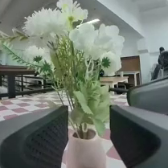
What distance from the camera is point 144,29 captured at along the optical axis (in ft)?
14.255

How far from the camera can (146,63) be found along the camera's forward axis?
4.558 m

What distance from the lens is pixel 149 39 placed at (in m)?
4.345

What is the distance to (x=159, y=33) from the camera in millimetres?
4044

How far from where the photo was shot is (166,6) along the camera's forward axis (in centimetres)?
359.9

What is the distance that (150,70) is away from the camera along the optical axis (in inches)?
179.11

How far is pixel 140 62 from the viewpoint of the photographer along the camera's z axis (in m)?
4.722

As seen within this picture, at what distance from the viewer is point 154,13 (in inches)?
155.15

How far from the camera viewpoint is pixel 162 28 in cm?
393.1

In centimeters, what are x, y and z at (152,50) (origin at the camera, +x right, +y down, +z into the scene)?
(276.5, -123.2, 436.3)
